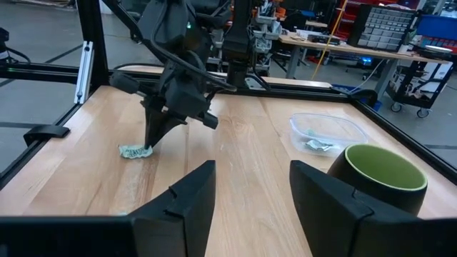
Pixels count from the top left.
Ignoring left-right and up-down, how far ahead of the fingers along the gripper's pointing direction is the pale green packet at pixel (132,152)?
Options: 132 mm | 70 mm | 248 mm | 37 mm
248 mm
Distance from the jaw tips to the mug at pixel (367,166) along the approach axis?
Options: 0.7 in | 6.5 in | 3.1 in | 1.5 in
6.5 in
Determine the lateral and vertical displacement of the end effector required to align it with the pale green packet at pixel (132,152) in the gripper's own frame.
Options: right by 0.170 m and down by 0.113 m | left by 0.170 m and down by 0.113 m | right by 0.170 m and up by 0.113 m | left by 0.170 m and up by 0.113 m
left by 0.170 m and down by 0.113 m
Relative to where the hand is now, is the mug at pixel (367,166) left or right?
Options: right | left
right
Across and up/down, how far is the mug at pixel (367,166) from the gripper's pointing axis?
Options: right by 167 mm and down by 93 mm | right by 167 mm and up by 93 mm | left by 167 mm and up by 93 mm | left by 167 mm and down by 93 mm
right by 167 mm and down by 93 mm
